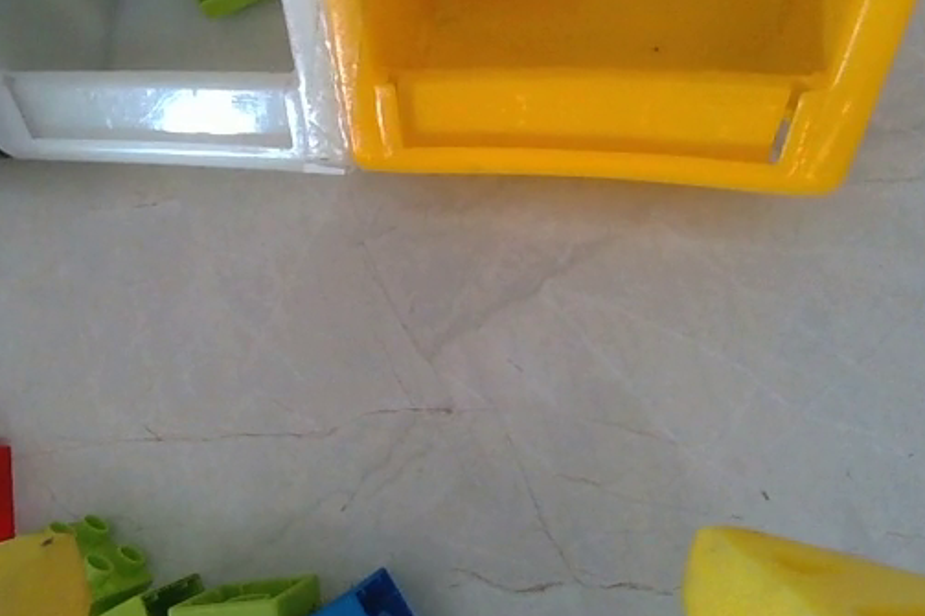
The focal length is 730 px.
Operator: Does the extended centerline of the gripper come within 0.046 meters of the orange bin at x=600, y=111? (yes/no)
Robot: No
